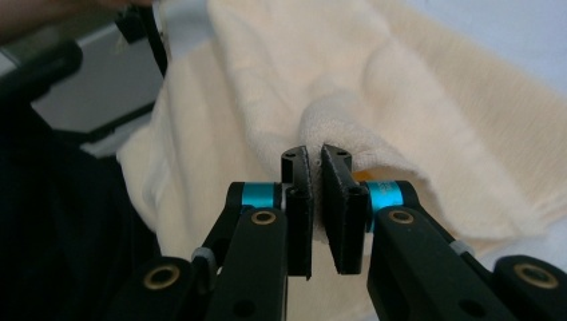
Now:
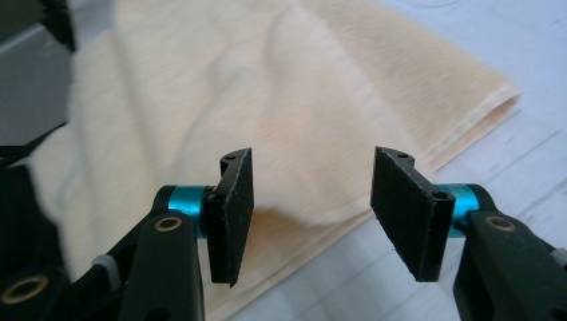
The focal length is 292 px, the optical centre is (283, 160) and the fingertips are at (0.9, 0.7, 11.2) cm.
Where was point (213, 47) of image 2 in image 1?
[309, 72]
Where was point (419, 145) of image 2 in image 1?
[528, 197]
